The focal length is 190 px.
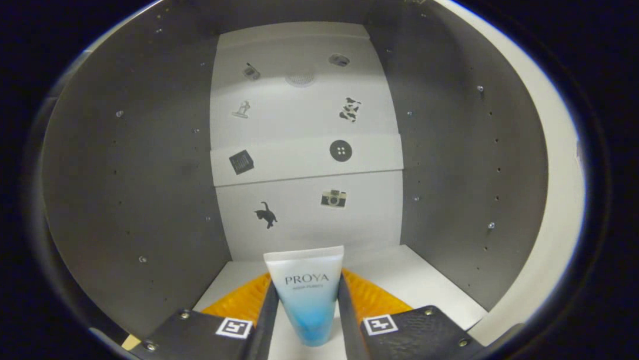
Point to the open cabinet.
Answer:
[134, 172]

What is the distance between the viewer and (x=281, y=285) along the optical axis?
104mm

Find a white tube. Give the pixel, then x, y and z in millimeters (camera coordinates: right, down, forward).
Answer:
(307, 295), at (-7, 86, 104)

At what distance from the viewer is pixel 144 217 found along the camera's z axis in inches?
5.36

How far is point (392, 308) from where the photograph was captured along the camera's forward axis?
7.2cm

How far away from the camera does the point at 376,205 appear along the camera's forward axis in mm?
354

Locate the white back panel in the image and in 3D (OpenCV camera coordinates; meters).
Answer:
[304, 225], at (-0.026, 0.094, 0.343)

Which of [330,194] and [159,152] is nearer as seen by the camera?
[159,152]

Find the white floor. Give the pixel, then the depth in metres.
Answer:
(421, 277), 0.213 metres

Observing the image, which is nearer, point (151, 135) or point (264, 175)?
point (151, 135)

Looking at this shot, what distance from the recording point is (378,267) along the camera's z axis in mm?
264

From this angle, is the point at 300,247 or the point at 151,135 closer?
the point at 151,135

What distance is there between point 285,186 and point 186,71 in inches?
12.01

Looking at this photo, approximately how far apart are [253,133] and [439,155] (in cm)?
31.6

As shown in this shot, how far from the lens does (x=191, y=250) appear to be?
0.687 feet

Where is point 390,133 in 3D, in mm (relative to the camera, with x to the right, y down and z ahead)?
(141, -107, 355)

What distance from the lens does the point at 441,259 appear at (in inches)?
8.89

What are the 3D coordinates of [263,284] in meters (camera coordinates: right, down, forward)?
(-0.037, 0.078, 0.105)

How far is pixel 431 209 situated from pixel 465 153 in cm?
12.3

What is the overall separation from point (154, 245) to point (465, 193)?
37.2 cm

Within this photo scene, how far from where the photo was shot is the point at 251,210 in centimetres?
33.4
